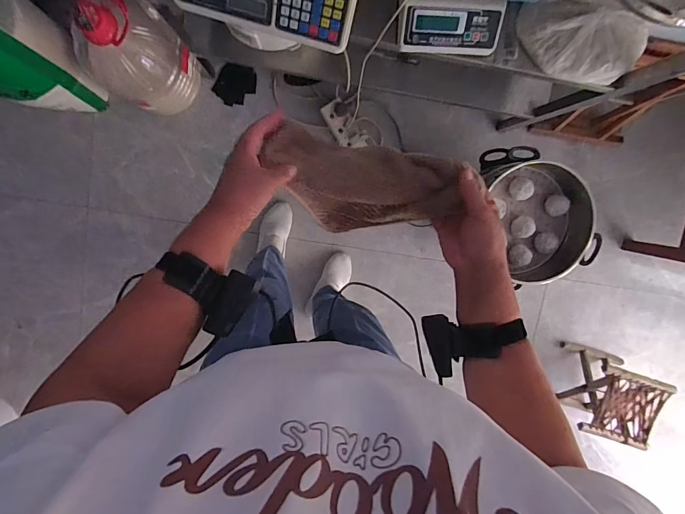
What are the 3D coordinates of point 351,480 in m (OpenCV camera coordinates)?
(0.005, 0.133, 0.228)

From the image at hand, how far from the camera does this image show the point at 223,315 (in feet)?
1.32

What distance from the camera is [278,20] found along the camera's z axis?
691mm

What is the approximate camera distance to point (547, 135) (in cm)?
135.1

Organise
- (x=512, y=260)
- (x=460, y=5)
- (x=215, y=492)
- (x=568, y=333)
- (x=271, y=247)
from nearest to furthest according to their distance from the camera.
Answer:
(x=215, y=492) → (x=460, y=5) → (x=512, y=260) → (x=271, y=247) → (x=568, y=333)

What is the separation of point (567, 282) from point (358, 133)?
990mm

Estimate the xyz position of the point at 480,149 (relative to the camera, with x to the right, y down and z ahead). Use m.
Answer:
(0.491, -0.384, 1.356)

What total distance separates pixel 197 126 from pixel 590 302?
1.59 m

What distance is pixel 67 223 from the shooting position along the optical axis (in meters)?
1.30

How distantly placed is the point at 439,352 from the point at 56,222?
1.40 meters

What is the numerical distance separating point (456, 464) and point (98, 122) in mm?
1447

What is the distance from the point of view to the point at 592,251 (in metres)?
1.06

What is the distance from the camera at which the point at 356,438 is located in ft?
0.82

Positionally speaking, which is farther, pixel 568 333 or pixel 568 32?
pixel 568 333

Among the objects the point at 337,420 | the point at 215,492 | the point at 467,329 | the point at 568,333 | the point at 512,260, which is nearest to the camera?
the point at 215,492

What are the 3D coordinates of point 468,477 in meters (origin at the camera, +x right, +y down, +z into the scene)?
(0.077, 0.135, 0.234)

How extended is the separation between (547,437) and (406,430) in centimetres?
20.2

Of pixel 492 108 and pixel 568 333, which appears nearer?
pixel 492 108

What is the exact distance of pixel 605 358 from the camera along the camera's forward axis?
1.49 m

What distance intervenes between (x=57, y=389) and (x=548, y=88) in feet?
4.11

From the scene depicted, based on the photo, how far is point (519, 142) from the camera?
136.1cm

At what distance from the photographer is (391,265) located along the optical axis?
1.37m
